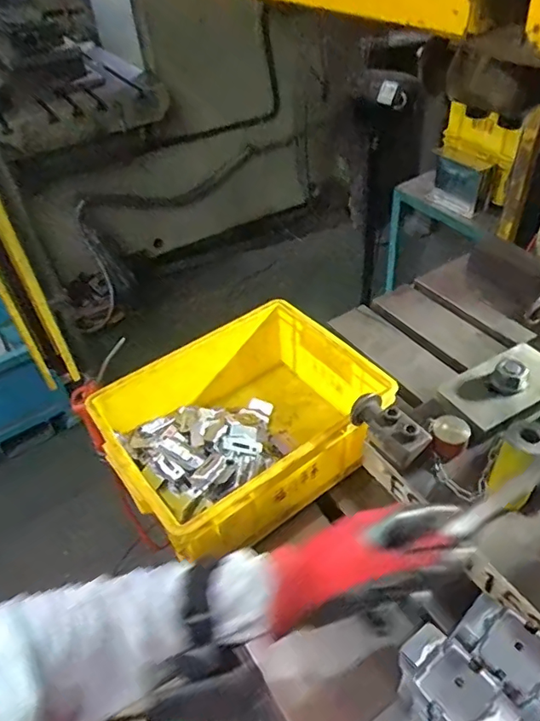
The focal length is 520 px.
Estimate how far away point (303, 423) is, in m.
0.650
